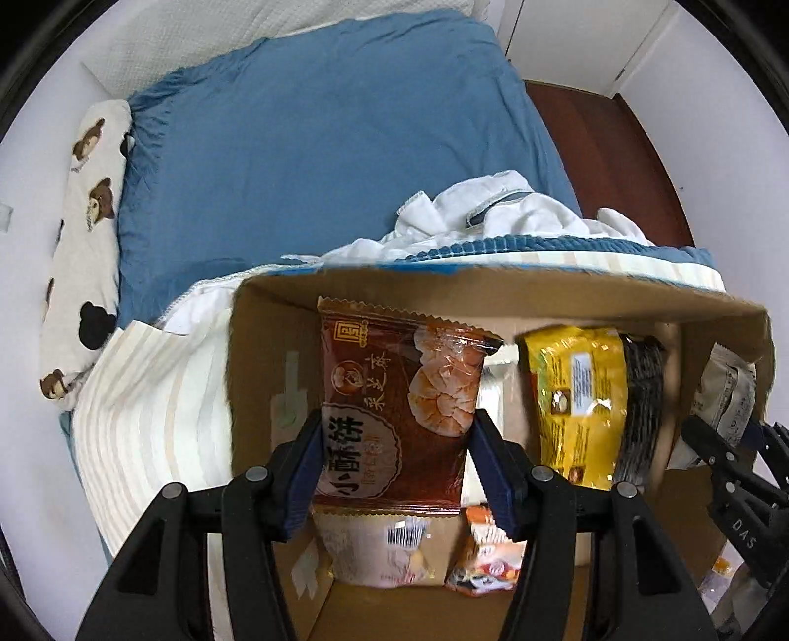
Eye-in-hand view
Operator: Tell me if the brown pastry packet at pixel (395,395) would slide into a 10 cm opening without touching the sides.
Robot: Yes.
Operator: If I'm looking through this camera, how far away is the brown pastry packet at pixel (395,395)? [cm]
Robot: Around 9.7 cm.
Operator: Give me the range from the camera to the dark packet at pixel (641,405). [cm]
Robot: Around 15.2 cm.
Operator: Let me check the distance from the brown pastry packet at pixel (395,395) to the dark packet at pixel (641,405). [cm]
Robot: Around 17.4 cm.
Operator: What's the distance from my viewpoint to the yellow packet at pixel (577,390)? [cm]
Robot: Around 16.6 cm.
